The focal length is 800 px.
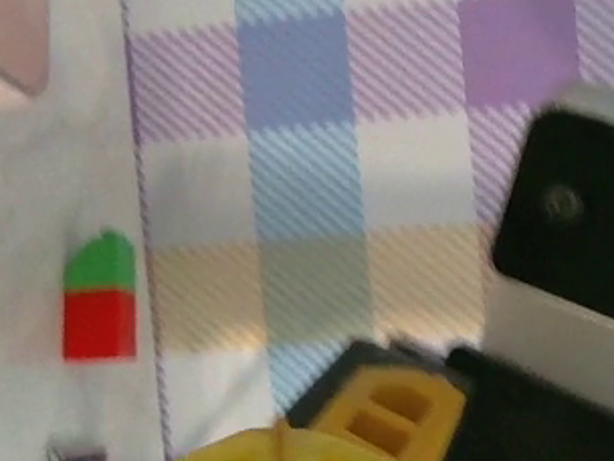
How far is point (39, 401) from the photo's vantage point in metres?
0.40

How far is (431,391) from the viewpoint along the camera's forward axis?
156 mm

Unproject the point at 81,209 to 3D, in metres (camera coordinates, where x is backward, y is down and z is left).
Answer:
(-0.475, -0.013, 0.136)

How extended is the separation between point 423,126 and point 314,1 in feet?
0.43

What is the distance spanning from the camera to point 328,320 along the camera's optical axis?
0.66 metres

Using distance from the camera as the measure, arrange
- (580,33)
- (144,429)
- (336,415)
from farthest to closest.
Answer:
(580,33) > (144,429) > (336,415)

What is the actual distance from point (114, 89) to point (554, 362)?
0.44m

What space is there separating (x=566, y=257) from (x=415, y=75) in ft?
1.58

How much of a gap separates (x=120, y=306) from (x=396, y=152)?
280 mm

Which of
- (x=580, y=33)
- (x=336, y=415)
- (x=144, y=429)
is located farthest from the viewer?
(x=580, y=33)

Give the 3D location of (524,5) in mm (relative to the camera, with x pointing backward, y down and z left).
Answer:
(-610, -175, -168)

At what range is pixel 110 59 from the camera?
0.54 metres

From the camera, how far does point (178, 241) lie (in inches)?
25.98

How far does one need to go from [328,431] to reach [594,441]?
5.6 centimetres

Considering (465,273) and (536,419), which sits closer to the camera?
(536,419)

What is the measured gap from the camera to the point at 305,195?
2.116 feet

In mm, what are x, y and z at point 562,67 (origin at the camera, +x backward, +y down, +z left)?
(-612, -126, -197)

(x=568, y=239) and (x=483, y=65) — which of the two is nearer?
(x=568, y=239)

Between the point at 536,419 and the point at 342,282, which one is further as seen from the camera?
the point at 342,282

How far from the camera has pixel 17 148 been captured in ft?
1.30

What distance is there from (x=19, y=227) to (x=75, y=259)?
5.9 cm

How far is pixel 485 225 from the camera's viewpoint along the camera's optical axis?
2.079 ft

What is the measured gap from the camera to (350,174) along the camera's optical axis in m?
0.64
